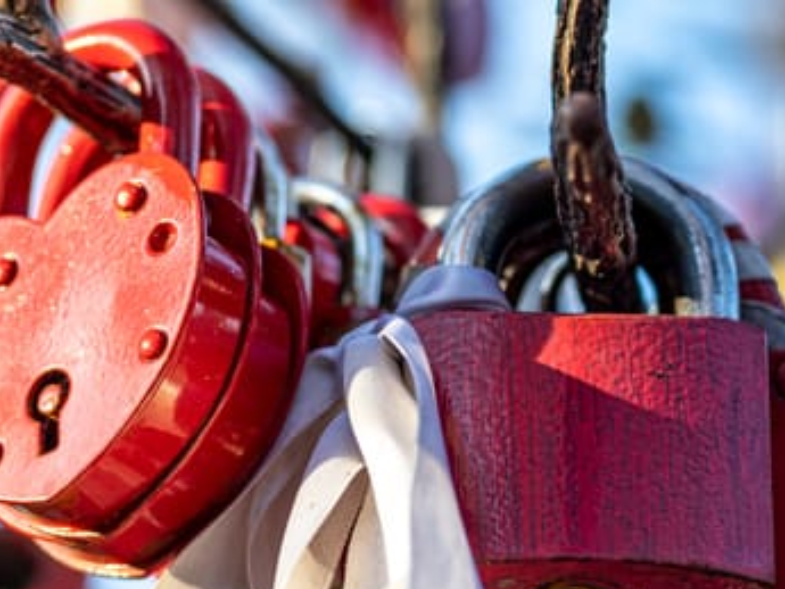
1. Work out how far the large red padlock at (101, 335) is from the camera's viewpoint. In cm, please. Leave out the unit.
40.2
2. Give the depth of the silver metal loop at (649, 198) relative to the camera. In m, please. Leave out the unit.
0.439
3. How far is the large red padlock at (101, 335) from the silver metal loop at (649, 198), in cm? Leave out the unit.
8.7
